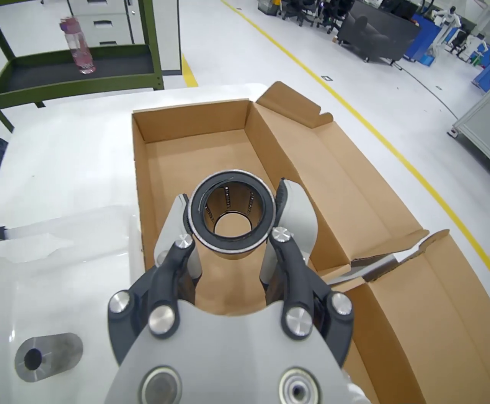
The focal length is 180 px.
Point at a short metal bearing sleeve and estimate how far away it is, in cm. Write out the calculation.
Location: (234, 245)
Endpoints: (208, 248), (256, 176)
Size in the image = √((256 - 208)² + (248 - 176)²) = 87 px
Actual size ≈ 5.0 cm
Depth = focal length × actual size / size in the image = 180 × 5.0 / 87 = 10.3 cm
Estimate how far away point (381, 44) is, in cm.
232.2
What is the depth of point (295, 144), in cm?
32.1
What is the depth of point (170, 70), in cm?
155.4
